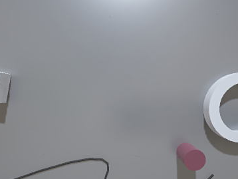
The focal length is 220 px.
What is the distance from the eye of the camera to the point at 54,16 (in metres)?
0.355

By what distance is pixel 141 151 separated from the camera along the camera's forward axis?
1.129 feet

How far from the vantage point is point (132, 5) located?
352 mm

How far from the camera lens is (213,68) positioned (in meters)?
0.345

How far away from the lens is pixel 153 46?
34.9 cm

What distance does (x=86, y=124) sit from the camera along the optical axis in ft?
1.142
